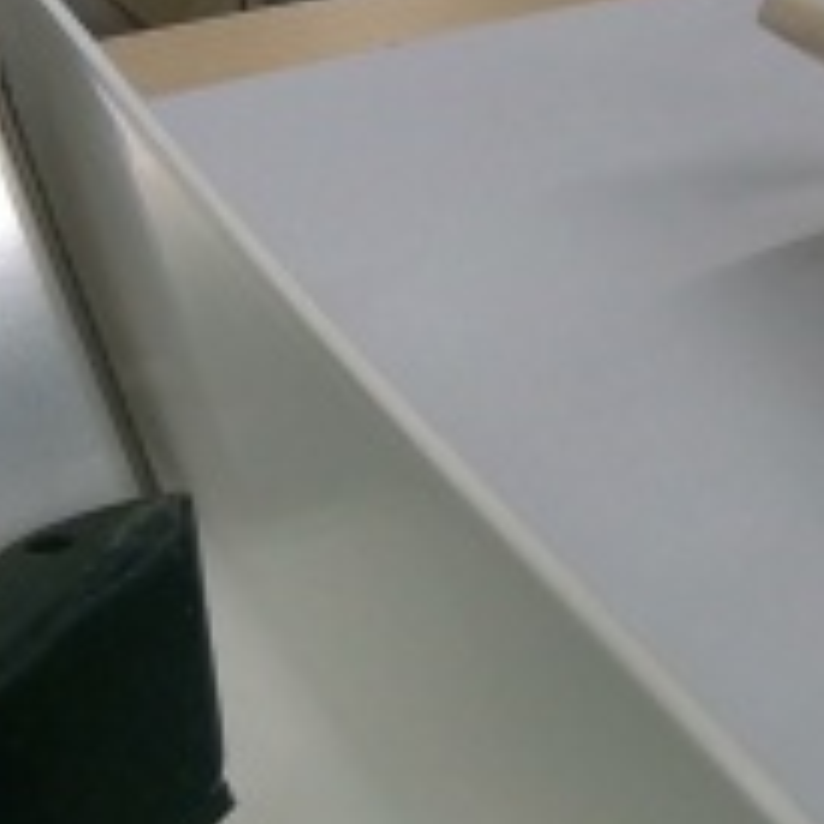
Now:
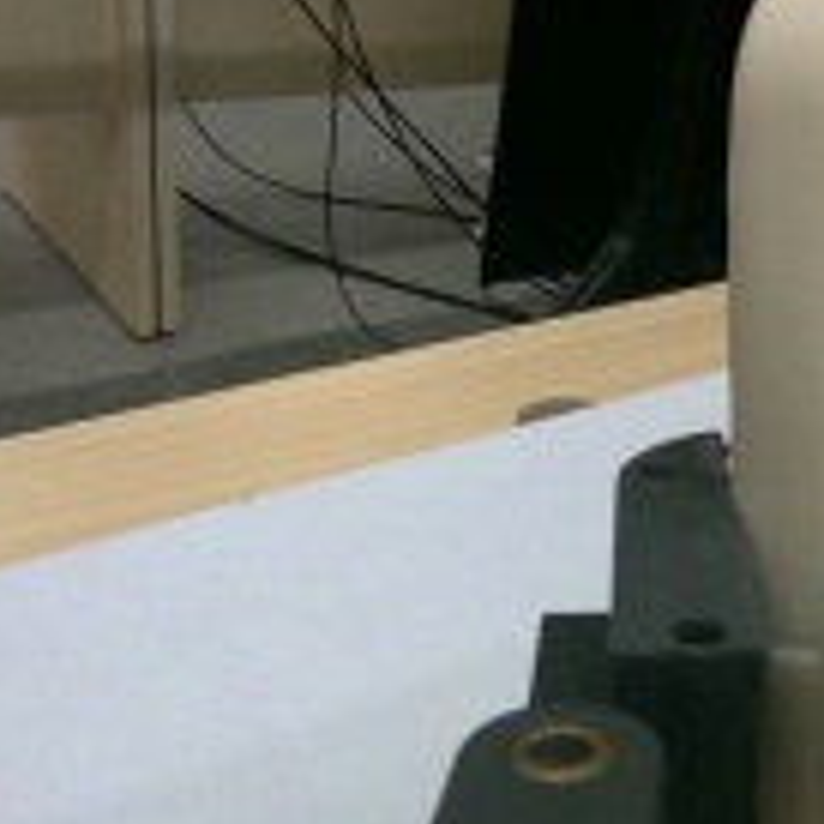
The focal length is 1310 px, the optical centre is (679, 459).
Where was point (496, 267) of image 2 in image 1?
hidden
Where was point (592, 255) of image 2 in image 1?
out of view
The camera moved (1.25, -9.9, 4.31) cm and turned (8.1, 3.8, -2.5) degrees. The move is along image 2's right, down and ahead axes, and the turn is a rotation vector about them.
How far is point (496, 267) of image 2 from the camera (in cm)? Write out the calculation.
Match in image 1: hidden, so can't triangulate
Depth by eye: about 169.1 cm
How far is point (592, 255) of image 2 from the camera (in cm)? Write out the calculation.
Match in image 1: out of view, so can't triangulate
Depth by eye: about 166.7 cm
